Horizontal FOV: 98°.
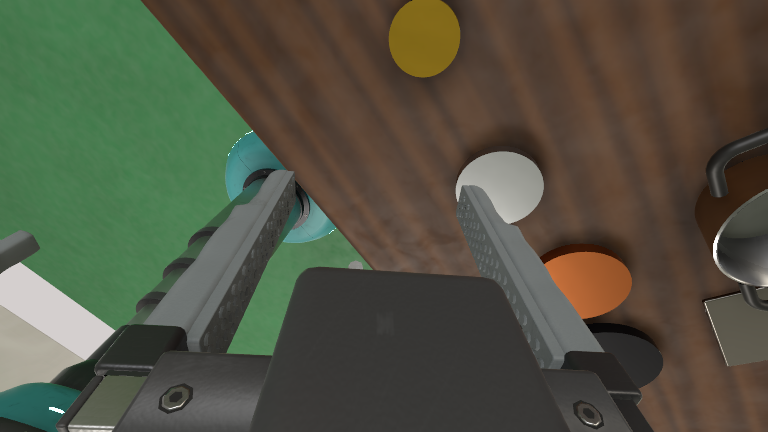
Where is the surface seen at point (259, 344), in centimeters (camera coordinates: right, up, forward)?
(-76.7, -79.2, 208.1)

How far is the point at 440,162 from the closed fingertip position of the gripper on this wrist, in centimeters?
18.1

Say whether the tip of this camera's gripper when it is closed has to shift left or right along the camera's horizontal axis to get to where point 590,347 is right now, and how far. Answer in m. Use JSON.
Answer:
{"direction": "right", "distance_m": 0.054}

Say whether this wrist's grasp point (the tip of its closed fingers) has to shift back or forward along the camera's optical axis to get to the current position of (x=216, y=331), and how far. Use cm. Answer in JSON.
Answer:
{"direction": "back", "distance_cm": 8.6}

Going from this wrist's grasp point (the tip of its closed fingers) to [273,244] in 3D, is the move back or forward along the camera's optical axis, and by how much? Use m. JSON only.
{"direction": "back", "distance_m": 0.038}

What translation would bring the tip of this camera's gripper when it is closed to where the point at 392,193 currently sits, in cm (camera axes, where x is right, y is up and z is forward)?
(1.2, 1.3, 19.5)

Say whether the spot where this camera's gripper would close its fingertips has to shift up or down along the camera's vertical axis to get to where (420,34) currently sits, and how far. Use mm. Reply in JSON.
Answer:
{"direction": "up", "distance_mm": 131}

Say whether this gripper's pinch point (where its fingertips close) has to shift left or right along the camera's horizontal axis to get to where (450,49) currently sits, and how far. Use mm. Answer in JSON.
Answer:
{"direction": "right", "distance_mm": 55}

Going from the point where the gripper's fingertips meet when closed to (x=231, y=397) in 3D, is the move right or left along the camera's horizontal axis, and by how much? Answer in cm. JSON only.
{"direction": "left", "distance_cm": 2.1}

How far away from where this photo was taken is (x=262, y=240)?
0.115 meters

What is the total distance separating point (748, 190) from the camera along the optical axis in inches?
9.91

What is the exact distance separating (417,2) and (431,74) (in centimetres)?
5.2

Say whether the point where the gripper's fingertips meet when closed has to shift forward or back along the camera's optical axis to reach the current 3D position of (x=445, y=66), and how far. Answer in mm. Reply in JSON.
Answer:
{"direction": "forward", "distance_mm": 105}

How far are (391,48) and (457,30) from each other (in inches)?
2.08

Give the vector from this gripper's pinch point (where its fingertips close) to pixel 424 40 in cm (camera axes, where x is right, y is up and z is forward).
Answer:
(3.5, 12.7, 9.8)

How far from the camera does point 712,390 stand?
0.434m

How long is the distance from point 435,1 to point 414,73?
5.2 cm

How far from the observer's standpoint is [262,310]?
6.188 feet

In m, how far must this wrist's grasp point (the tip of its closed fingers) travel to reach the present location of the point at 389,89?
0.171

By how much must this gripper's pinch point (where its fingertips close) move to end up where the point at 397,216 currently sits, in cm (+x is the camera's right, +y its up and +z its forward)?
(1.8, -1.2, 21.0)
